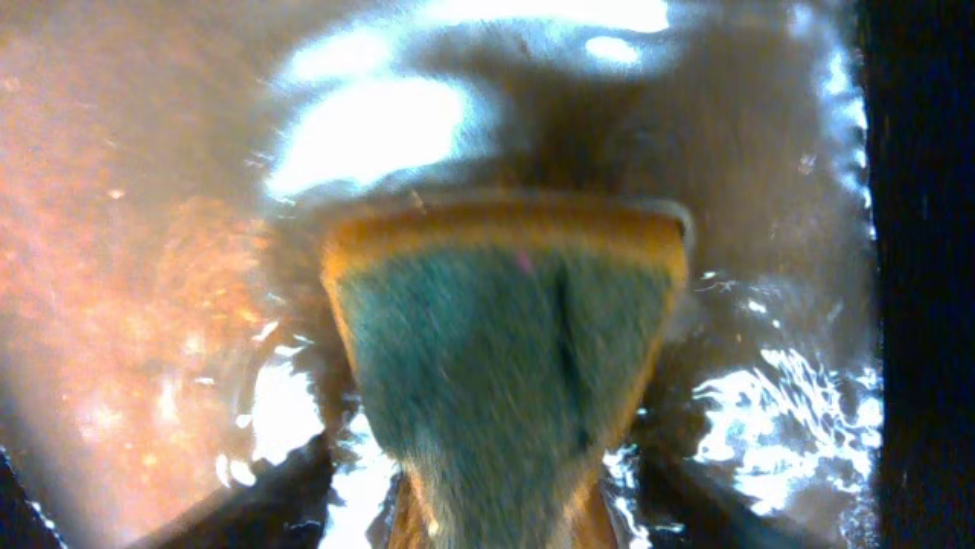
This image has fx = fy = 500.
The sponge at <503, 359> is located 1.2 inches from the end effector's fingertips.
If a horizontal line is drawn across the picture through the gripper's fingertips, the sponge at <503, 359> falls above it.
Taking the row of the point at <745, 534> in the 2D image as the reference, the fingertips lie above it.
